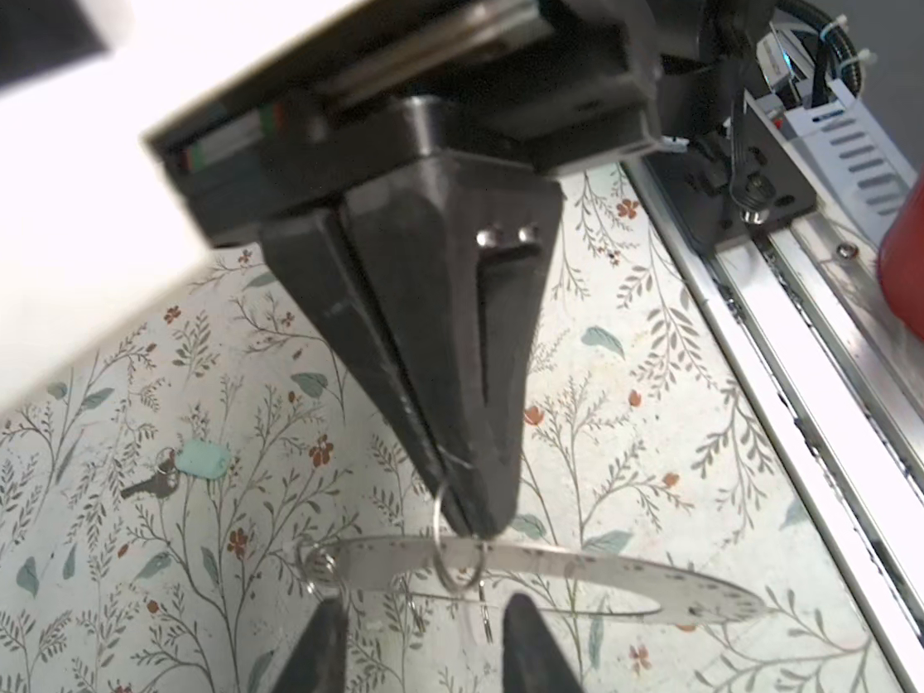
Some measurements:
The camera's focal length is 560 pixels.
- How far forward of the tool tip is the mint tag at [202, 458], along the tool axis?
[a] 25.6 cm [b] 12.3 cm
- a
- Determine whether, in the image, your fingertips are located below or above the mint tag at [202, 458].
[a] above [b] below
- b
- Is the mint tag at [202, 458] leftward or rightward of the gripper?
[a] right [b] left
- b
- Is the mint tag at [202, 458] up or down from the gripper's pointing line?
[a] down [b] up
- a
